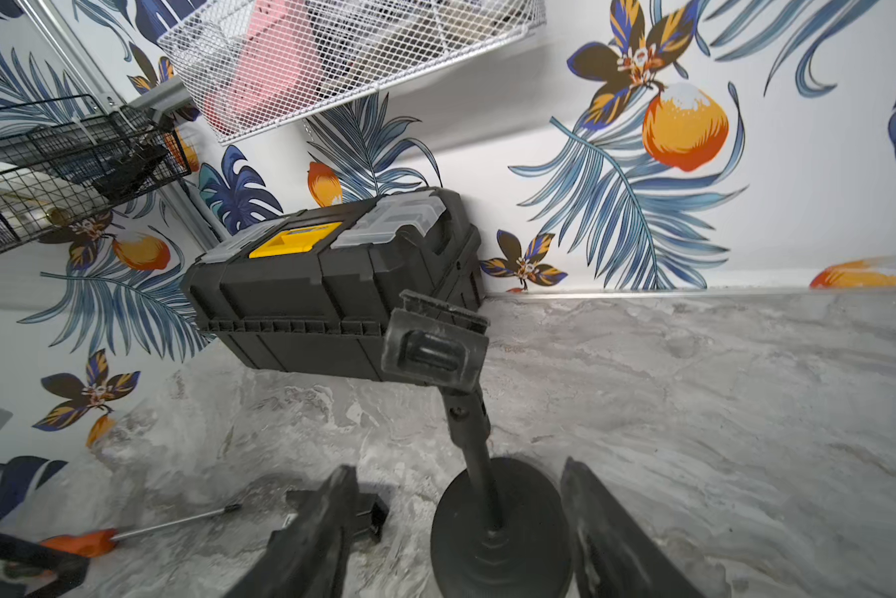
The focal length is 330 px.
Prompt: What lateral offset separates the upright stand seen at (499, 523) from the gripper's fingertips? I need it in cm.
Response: 2.7 right

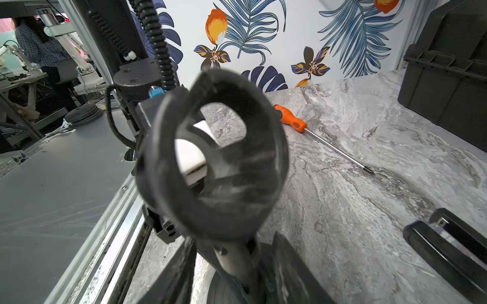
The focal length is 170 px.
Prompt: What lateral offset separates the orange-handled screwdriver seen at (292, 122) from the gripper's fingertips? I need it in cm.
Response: 13.1 right

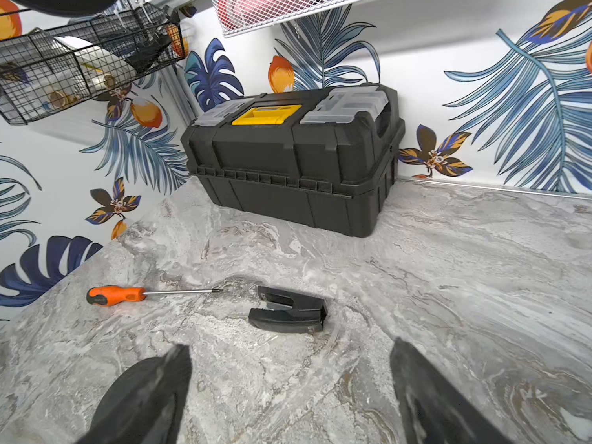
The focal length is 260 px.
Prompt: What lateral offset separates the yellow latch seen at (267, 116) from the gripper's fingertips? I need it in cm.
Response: 5.1 left

